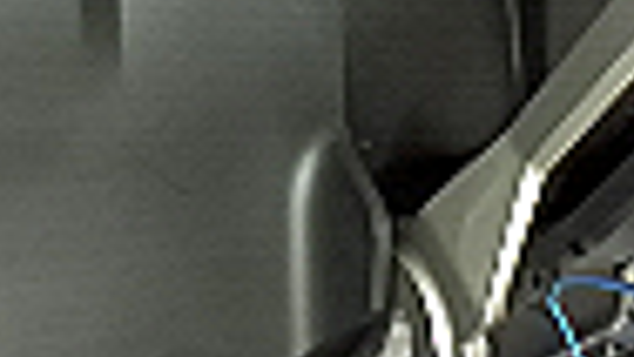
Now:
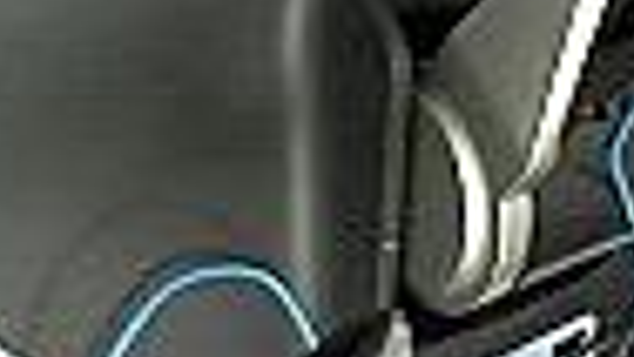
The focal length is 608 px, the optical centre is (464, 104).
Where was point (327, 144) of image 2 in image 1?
[322, 293]
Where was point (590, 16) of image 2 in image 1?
[525, 210]
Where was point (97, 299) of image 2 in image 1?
out of view
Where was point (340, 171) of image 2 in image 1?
[333, 315]
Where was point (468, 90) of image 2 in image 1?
[437, 253]
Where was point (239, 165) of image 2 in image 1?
[251, 316]
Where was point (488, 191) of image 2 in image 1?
[454, 335]
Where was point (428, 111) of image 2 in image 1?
[405, 268]
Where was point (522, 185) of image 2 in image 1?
[480, 332]
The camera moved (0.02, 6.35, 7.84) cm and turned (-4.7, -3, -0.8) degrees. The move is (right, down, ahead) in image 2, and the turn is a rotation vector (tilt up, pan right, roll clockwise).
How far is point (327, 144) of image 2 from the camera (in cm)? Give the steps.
Match in image 1: (322, 293)
Lens distortion: small
Without the rotation = (322, 293) rotated by (4.7, 3, 0.8) degrees = (356, 236)
Shift in y = 236 - 144 = 92 px
Pixels from centre = 236 - 104 = 132 px
Depth = (focal length × move down - pixels from centre × move ahead) / shift = (608 × 6.35 - 132 × 7.84) / 92 = (3860.8 - 1034.88) / 92 = 2825.92 / 92 = 30.7 cm
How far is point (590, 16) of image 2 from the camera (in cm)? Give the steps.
Match in image 1: (525, 210)
Lens distortion: small
Without the rotation = (525, 210) rotated by (4.7, 3, 0.8) degrees = (555, 161)
Shift in y = 161 - 16 = 145 px
Pixels from centre = 161 - 104 = 57 px
Depth = (focal length × move down - pixels from centre × move ahead) / shift = (608 × 6.35 - 57 × 7.84) / 145 = (3860.8 - 446.88) / 145 = 3413.92 / 145 = 23.5 cm
